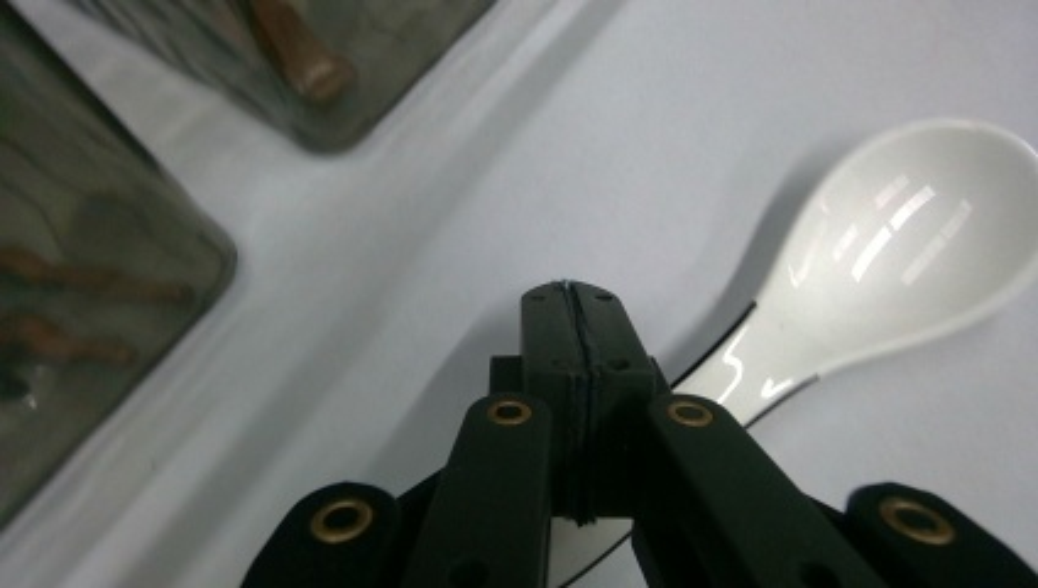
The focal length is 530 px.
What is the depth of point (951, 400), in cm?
11.5
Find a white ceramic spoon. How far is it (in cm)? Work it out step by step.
Location: (909, 251)
Opposite edges: (818, 187), (891, 351)
Span in pixels = sqrt((891 - 818)**2 + (351 - 187)**2) = 180 px
Physical span ~ 4.1 cm
Distance from the camera = focal length * physical span / span in pixels = 530 * 4.1 / 180 = 12.1 cm
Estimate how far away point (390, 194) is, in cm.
12.5
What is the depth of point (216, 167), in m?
0.125
